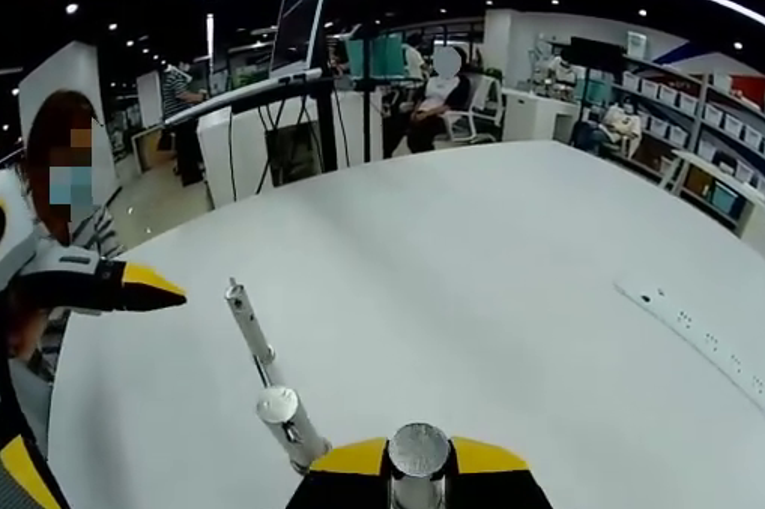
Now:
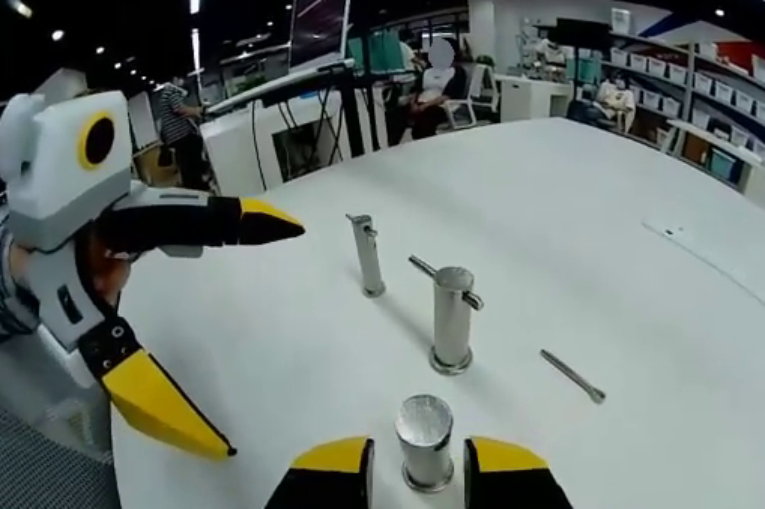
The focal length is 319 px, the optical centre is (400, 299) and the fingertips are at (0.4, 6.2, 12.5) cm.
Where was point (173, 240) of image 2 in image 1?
[70, 303]
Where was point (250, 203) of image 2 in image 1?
[135, 268]
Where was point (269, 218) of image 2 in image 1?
[148, 288]
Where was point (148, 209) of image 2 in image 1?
[47, 274]
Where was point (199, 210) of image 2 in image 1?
[87, 278]
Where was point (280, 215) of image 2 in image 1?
[158, 284]
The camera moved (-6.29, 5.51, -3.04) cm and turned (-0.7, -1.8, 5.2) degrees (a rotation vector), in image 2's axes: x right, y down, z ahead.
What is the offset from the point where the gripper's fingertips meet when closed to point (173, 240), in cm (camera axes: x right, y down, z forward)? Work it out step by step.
Same point in image 1: (70, 303)
Lens distortion: too large to triangulate
Estimated depth ≈ 15.9 cm
Right of the camera ≈ -14.1 cm
Down from the camera ≈ -3.7 cm
Offset = (right, down, depth) - fingertips = (-14.1, -3.7, 15.9) - (0.4, 6.2, 12.5) = (-14.5, -9.9, 3.4) cm
Between the fingers? no
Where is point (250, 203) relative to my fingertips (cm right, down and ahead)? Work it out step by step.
Same point in image 1: (135, 268)
Lens distortion: too large to triangulate
Estimated depth ≈ 18.6 cm
Right of the camera ≈ -9.9 cm
Down from the camera ≈ -6.3 cm
Offset = (right, down, depth) - fingertips = (-9.9, -6.3, 18.6) - (0.4, 6.2, 12.5) = (-10.3, -12.5, 6.1) cm
Between the fingers? no
